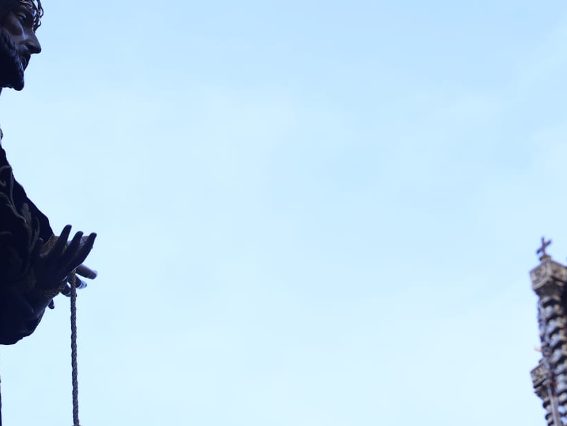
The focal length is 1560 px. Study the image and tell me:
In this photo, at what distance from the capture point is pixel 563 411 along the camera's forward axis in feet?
26.4

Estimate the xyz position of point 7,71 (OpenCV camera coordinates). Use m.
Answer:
(-1.50, -0.77, 8.47)

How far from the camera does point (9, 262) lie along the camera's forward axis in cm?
761

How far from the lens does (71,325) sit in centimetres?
848

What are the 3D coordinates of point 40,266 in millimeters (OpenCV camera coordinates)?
(-1212, 264, 7783)

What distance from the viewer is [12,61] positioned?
27.8 feet

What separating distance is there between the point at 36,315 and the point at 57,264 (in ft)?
0.95

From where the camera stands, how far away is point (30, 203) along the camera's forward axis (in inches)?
315

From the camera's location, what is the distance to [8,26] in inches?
336

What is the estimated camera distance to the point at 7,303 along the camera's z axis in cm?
774

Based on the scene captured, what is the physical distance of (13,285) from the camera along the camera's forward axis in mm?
7716

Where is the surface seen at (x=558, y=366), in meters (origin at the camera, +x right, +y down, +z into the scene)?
(1.44, 0.80, 8.14)

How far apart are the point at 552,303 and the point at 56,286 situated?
258 centimetres

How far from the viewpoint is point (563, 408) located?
805 cm
